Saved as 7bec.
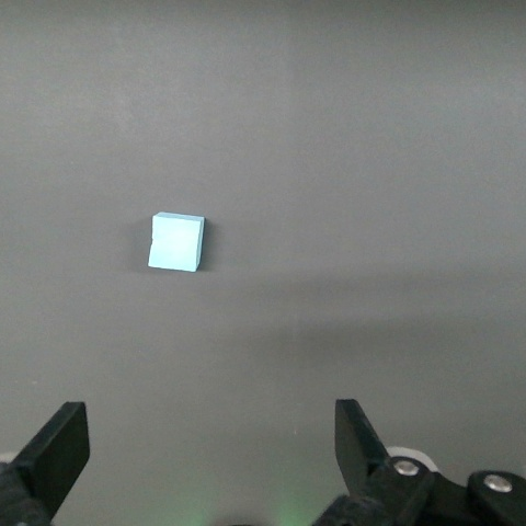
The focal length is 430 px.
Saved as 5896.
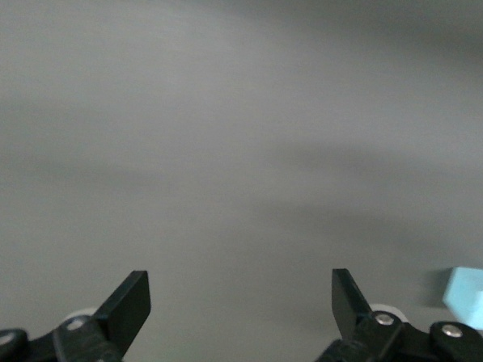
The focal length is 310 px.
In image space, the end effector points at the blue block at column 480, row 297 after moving down.
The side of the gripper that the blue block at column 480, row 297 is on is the right.
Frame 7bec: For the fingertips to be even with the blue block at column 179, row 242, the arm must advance 35cm.
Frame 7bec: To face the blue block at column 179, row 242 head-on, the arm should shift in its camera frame up.
